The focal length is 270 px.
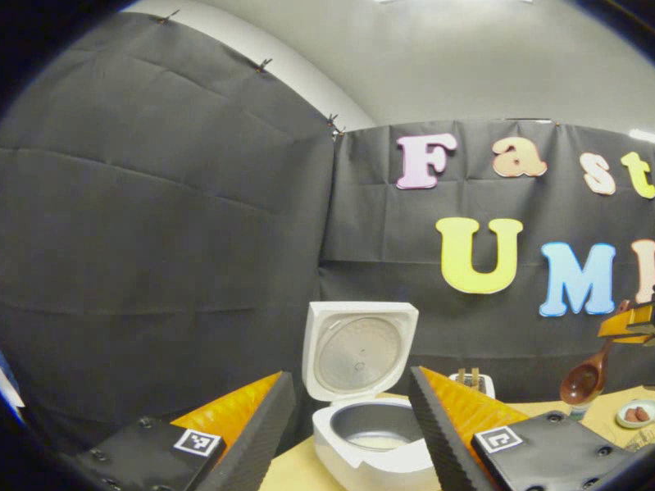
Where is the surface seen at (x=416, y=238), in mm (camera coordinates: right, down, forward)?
(387, -36, 1094)

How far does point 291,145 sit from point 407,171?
0.59 meters

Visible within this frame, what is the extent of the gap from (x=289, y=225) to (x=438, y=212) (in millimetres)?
665

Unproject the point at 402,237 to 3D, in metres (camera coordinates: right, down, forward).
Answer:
(0.335, -0.044, 1.134)

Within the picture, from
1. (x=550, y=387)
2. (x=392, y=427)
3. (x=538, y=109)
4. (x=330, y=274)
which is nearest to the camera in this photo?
(x=392, y=427)

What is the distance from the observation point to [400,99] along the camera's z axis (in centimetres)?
254.0

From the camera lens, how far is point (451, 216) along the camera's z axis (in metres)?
1.04

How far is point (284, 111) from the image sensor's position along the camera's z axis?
1.15 meters

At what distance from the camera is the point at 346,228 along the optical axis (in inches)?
51.29

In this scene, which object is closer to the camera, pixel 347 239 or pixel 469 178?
pixel 469 178

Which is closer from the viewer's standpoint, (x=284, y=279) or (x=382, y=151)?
(x=284, y=279)

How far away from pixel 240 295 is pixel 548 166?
1450 mm

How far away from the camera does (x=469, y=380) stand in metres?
0.58

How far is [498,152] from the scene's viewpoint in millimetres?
982

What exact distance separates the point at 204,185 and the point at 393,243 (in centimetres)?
82.1

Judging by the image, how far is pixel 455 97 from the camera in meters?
2.14

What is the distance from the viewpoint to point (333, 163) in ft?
4.96

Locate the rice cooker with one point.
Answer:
(370, 443)
